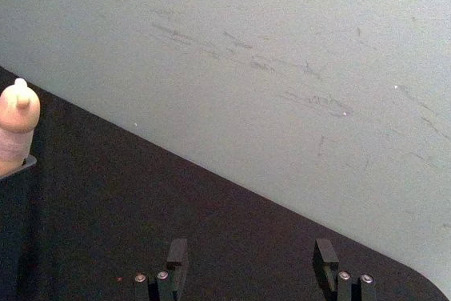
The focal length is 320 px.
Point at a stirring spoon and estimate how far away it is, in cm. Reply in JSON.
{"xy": [13, 122], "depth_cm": 13.8}
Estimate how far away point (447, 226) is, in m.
0.40
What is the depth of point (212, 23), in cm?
38.8
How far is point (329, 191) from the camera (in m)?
0.42
